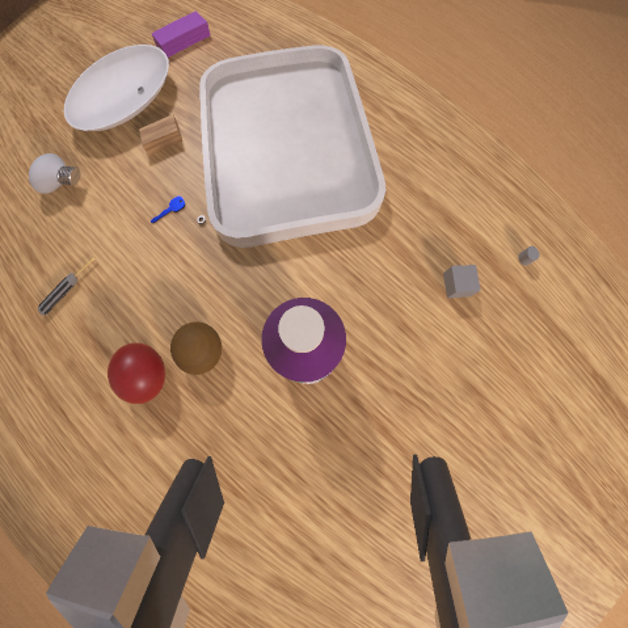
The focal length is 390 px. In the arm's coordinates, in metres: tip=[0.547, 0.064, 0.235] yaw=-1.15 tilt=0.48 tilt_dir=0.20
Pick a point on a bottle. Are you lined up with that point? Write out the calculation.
Bottle: at (303, 338)
Going straight down, the gripper lands at: (313, 416)
Error right in the picture: about -0.005 m
Error up in the picture: about 0.062 m
Picture right, in the arm's axes = (cos(yaw), sin(yaw)) = (cos(-1.15), sin(-1.15)) = (0.408, -0.913)
Picture up, in the arm's axes = (-sin(yaw), cos(yaw)) = (0.913, 0.408)
Move = error right * picture right + error up * picture up = -0.005 * (0.408, -0.913) + 0.062 * (0.913, 0.408) = (0.055, 0.030) m
Goal = tip + move = (0.547, 0.064) + (0.055, 0.030) = (0.602, 0.094) m
Length of the move = sqrt(0.055^2 + 0.030^2) = 0.063 m
Lined up (within 0.02 m)? 0.063 >= 0.02, so no
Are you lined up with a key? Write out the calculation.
Key: at (173, 207)
Going straight down, the gripper lands at: (313, 416)
Error right in the picture: about -0.175 m
Error up in the picture: about 0.256 m
Picture right, in the arm's axes = (cos(yaw), sin(yaw)) = (cos(-1.15), sin(-1.15)) = (0.408, -0.913)
Picture up, in the arm's axes = (-sin(yaw), cos(yaw)) = (0.913, 0.408)
Move = error right * picture right + error up * picture up = -0.175 * (0.408, -0.913) + 0.256 * (0.913, 0.408) = (0.162, 0.264) m
Goal = tip + move = (0.547, 0.064) + (0.162, 0.264) = (0.709, 0.328) m
Length of the move = sqrt(0.162^2 + 0.264^2) = 0.310 m
Lined up (within 0.02 m)? 0.310 >= 0.02, so no
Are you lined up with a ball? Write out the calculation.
Ball: at (196, 348)
Going straight down, the gripper lands at: (313, 416)
Error right in the picture: about -0.117 m
Error up in the picture: about 0.073 m
Picture right, in the arm's axes = (cos(yaw), sin(yaw)) = (cos(-1.15), sin(-1.15)) = (0.408, -0.913)
Picture up, in the arm's axes = (-sin(yaw), cos(yaw)) = (0.913, 0.408)
Move = error right * picture right + error up * picture up = -0.117 * (0.408, -0.913) + 0.073 * (0.913, 0.408) = (0.019, 0.137) m
Goal = tip + move = (0.547, 0.064) + (0.019, 0.137) = (0.566, 0.201) m
Length of the move = sqrt(0.019^2 + 0.137^2) = 0.138 m
Lined up (within 0.02 m)? 0.138 >= 0.02, so no
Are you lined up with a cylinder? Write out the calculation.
Cylinder: at (529, 256)
Going straight down, the gripper lands at: (313, 416)
Error right in the picture: about 0.268 m
Error up in the picture: about 0.186 m
Picture right, in the arm's axes = (cos(yaw), sin(yaw)) = (cos(-1.15), sin(-1.15)) = (0.408, -0.913)
Picture up, in the arm's axes = (-sin(yaw), cos(yaw)) = (0.913, 0.408)
Move = error right * picture right + error up * picture up = 0.268 * (0.408, -0.913) + 0.186 * (0.913, 0.408) = (0.279, -0.169) m
Goal = tip + move = (0.547, 0.064) + (0.279, -0.169) = (0.826, -0.105) m
Length of the move = sqrt(0.279^2 + (-0.169)^2) = 0.326 m
Lined up (within 0.02 m)? 0.326 >= 0.02, so no
